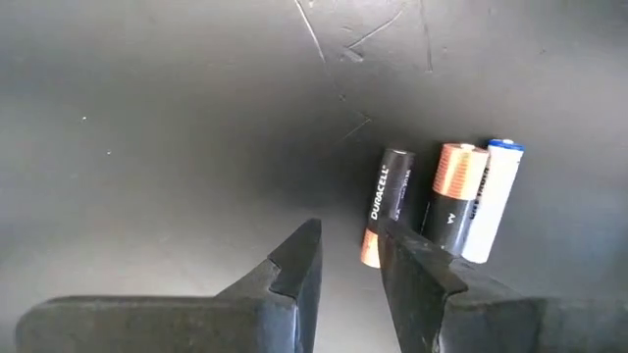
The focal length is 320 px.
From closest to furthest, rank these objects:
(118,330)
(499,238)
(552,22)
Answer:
1. (118,330)
2. (552,22)
3. (499,238)

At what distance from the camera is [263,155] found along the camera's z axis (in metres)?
0.124

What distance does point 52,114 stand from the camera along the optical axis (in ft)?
0.408

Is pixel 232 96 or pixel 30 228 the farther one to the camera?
pixel 30 228

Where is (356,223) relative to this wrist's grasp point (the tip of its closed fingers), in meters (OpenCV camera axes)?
(0.005, 0.000, 0.021)

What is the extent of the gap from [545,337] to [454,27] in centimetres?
10.1

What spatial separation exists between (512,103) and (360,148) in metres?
0.056

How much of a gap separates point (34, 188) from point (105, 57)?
6.7cm

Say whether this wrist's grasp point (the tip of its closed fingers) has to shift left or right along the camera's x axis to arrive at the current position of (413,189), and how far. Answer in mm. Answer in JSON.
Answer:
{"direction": "right", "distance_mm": 26}

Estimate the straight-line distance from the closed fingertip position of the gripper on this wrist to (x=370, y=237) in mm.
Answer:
20

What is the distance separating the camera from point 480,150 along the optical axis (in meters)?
0.113

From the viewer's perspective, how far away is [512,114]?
4.52 inches

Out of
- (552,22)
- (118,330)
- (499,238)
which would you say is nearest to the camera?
(118,330)

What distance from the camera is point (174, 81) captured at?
0.118 metres

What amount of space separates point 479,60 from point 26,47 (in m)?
0.164

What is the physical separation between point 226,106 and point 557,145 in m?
0.124

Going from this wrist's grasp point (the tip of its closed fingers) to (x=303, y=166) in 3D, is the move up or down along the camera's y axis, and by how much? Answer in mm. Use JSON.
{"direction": "up", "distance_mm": 23}

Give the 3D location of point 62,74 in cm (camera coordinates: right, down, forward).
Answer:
(-9.7, -3.9, 12.0)

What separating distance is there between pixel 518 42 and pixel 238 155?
10.7 cm

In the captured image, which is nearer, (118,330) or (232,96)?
(118,330)

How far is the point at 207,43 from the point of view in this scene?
11.4 centimetres

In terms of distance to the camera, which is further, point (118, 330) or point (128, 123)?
point (128, 123)

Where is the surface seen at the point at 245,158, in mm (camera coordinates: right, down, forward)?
(-29, -8, 125)

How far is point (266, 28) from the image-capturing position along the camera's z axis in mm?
111

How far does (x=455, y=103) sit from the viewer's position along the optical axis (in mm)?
115

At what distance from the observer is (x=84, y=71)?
11.9cm

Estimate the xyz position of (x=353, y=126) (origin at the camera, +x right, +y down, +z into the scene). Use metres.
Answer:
(0.013, -0.019, 0.119)
